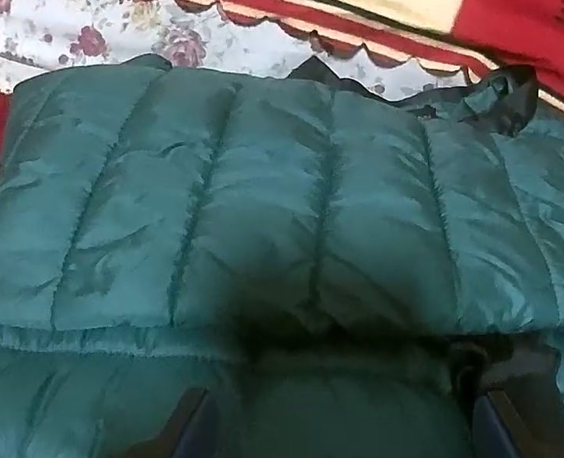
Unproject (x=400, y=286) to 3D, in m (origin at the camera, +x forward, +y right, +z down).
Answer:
(0.168, 0.043, 0.020)

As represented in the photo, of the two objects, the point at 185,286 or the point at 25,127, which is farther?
the point at 25,127

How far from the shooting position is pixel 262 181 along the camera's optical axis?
195mm

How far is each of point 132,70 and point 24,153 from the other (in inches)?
3.30

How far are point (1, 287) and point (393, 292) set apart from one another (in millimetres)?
150

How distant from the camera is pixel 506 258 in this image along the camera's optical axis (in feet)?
0.589

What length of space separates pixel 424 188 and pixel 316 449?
0.397 feet

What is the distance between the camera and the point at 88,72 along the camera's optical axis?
0.242 m

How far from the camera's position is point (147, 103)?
223 mm

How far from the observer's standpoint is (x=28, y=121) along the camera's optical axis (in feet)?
0.700

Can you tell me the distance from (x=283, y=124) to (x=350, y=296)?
0.313 ft

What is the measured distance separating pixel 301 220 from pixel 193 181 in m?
0.047

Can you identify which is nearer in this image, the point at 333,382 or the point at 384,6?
the point at 333,382

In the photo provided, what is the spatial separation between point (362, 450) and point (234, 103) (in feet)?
0.556

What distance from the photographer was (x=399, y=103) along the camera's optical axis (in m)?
0.331

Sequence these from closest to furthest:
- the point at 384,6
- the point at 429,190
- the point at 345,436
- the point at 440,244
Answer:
the point at 345,436 < the point at 440,244 < the point at 429,190 < the point at 384,6

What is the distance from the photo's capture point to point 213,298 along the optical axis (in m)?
0.161

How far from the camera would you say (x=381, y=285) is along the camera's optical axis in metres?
0.168

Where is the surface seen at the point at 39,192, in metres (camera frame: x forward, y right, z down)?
(0.182, -0.102, -0.018)

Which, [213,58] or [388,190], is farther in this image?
[213,58]

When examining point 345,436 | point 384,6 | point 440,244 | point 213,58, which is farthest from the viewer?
point 213,58

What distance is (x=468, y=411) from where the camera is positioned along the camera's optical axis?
153 millimetres

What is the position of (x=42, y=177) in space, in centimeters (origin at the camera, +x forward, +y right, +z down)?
(18.7, -10.3, -2.4)
